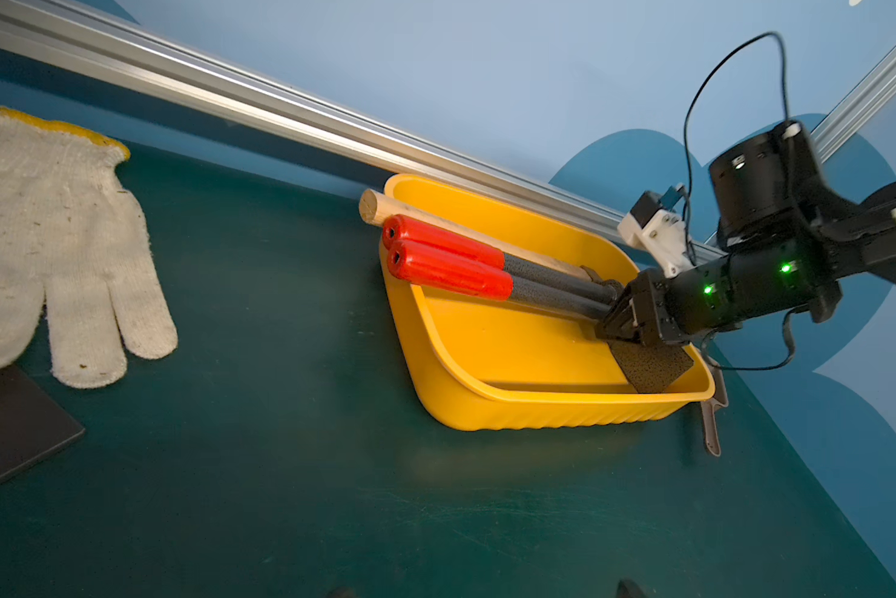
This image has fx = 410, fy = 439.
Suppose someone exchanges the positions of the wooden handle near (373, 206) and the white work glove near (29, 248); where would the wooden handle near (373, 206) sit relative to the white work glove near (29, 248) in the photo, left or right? Left
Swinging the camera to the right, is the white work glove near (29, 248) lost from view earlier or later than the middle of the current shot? Earlier
